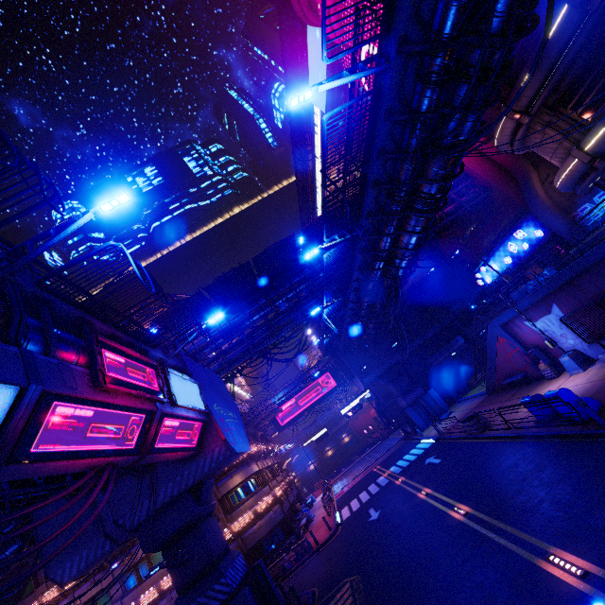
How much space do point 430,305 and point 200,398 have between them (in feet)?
107

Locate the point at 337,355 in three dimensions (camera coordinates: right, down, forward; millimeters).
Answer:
(4192, 6489, 36750)

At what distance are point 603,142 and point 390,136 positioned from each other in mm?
12478

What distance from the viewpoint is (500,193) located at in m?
30.2

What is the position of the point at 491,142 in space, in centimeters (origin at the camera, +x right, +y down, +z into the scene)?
(1865, -1585, 2992)

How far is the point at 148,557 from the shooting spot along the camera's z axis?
2630 centimetres

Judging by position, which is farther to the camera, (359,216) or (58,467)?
(359,216)

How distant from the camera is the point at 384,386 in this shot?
5366 centimetres

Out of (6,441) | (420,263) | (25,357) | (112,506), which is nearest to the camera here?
(6,441)

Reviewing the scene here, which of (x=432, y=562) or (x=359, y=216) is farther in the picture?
(x=359, y=216)

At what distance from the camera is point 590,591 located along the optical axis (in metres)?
6.32

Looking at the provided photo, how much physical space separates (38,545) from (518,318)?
930 inches

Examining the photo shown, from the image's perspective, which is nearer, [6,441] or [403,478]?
[6,441]

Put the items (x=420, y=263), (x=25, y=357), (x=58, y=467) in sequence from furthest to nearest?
(x=420, y=263) > (x=58, y=467) > (x=25, y=357)

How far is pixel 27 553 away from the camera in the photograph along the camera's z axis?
5.27 meters

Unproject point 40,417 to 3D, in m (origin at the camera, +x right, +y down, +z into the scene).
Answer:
(-5.47, 2.39, 6.30)

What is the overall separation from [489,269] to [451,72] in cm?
3247

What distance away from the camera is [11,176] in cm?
591

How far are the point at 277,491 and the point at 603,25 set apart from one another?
125ft

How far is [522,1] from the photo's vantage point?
7598mm

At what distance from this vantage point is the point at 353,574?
48.1 ft

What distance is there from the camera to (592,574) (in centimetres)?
661

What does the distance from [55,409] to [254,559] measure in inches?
1060
